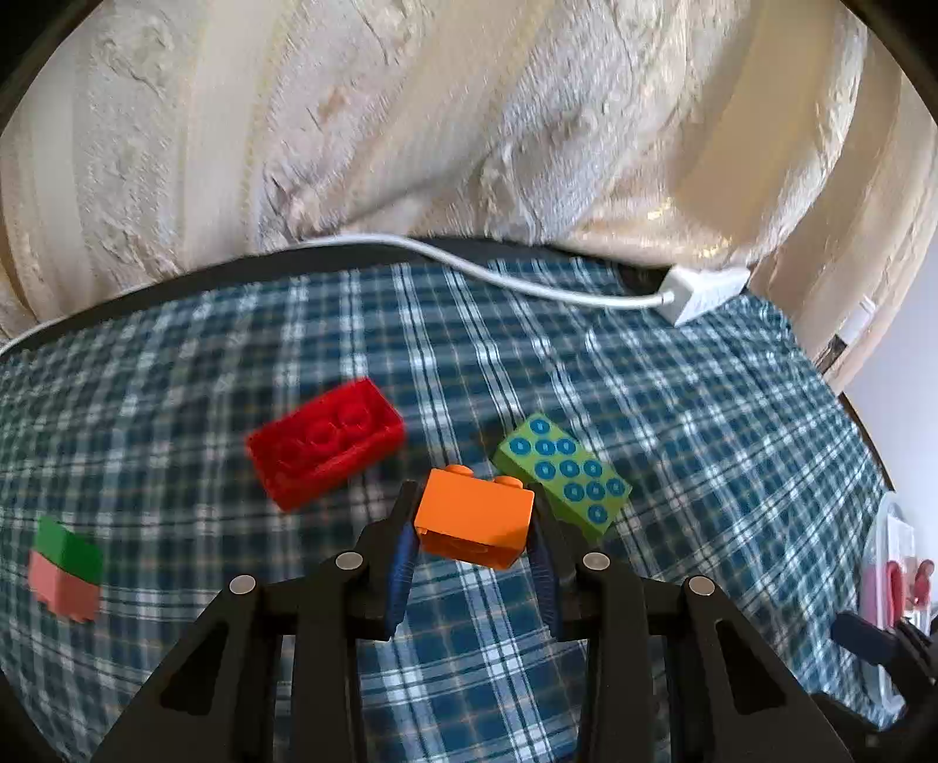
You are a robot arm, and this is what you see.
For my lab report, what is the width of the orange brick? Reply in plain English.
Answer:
Approximately 30 millimetres.
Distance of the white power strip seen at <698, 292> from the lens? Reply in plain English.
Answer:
Maybe 243 millimetres.
